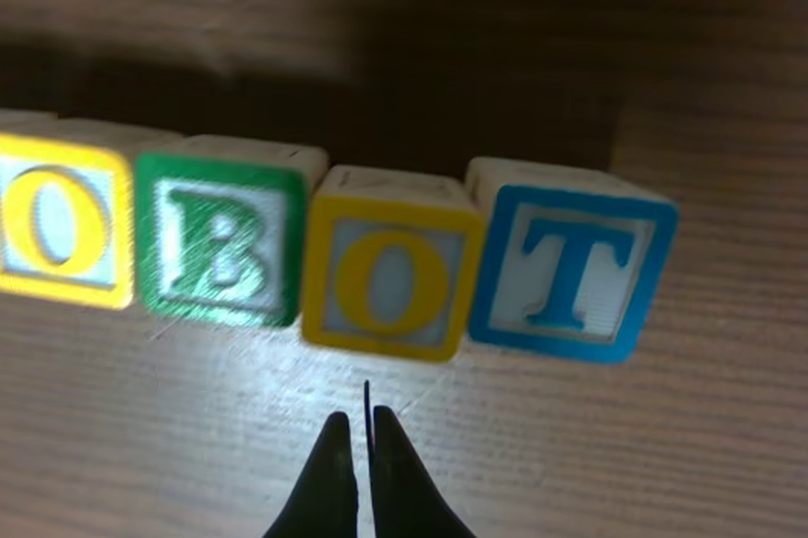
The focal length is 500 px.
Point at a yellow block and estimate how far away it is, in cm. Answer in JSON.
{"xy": [20, 166], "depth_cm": 8.4}
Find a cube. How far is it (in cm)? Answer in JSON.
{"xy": [583, 227], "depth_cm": 8.1}
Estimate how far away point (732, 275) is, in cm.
11.1
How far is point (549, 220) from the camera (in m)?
0.081
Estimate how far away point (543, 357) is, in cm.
12.2
